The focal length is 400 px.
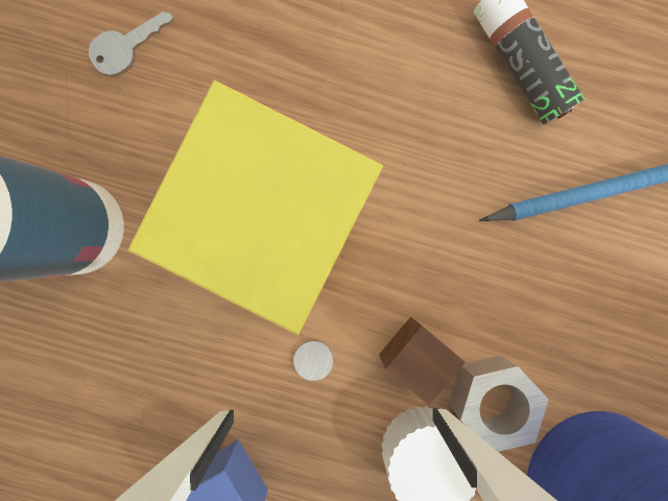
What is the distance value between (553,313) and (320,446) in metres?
0.145

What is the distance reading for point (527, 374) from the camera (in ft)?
0.709

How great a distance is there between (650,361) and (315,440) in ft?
0.612

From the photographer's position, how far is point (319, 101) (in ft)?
0.706

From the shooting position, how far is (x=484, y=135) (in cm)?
21.6

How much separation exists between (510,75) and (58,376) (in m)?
0.292

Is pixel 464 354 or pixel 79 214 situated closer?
pixel 79 214

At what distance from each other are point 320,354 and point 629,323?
0.168 meters

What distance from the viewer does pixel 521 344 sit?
0.216 metres

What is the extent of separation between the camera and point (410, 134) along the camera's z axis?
0.216 meters

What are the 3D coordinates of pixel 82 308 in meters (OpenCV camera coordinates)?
(-0.134, 0.031, 0.214)

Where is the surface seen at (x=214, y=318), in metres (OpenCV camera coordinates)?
(-0.064, 0.037, 0.214)

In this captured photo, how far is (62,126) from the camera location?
0.701 feet

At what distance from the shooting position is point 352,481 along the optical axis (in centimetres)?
21.5

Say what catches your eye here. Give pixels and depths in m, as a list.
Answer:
- nut (517, 412): 0.206 m
- cap (422, 460): 0.192 m
- cube (420, 360): 0.189 m
- pen (581, 194): 0.207 m
- coin (313, 360): 0.213 m
- box (256, 207): 0.126 m

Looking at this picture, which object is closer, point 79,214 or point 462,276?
point 79,214

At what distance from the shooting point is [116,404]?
8.42 inches

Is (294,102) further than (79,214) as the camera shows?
Yes
